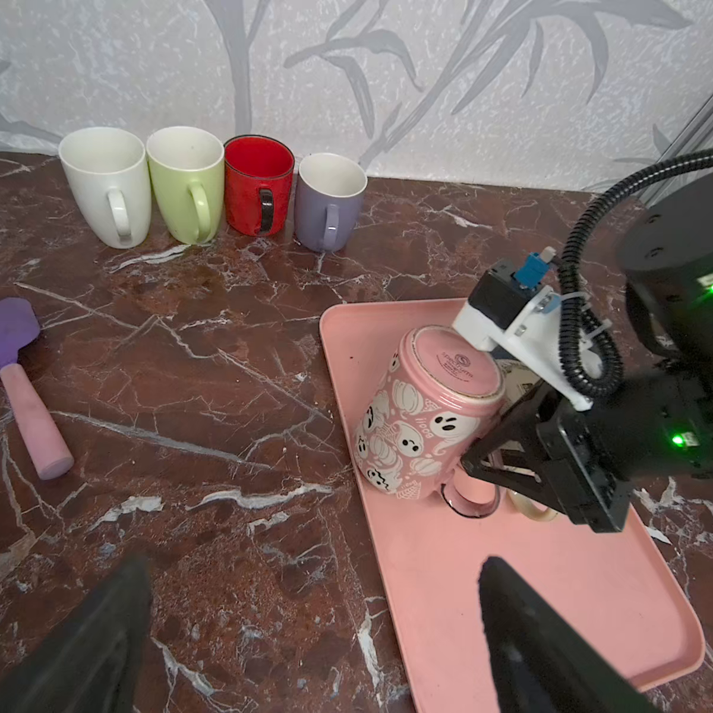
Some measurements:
Of the handle at (x=41, y=437) and the pink mug, the fingertips are closer to the pink mug.
Projected onto the approach axis, the distance from the fingertips to the pink tray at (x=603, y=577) comes to 0.174m.
In the photo, the pink tray is found to the right of the gripper.
